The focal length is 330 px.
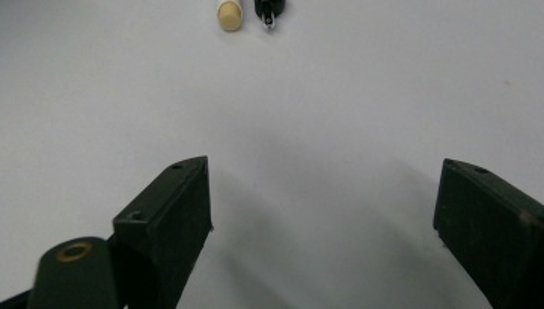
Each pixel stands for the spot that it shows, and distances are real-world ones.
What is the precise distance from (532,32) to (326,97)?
0.113 m

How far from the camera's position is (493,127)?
0.431 ft

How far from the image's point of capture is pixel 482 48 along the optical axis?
0.497 ft

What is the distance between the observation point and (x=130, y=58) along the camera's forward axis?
0.157m

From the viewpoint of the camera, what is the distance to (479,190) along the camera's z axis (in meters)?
0.073

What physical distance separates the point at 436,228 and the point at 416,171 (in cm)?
2.4

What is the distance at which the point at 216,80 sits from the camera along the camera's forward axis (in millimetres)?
149

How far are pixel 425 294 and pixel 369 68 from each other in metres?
0.096

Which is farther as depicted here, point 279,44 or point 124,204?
point 279,44

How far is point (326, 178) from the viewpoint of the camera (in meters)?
0.124

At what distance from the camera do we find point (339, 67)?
0.491 ft

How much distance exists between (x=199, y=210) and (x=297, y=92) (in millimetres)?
78

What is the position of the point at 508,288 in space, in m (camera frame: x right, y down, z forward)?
(0.048, 0.027, 0.064)

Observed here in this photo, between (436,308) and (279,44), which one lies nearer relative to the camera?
(436,308)

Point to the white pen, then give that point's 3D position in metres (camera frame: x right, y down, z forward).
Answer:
(228, 0), at (-0.021, -0.073, 0.156)

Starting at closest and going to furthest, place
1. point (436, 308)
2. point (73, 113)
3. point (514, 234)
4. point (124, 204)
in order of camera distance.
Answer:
point (514, 234), point (436, 308), point (124, 204), point (73, 113)

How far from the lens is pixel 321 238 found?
0.114 meters

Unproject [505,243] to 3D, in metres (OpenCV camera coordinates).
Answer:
(0.048, 0.018, 0.065)
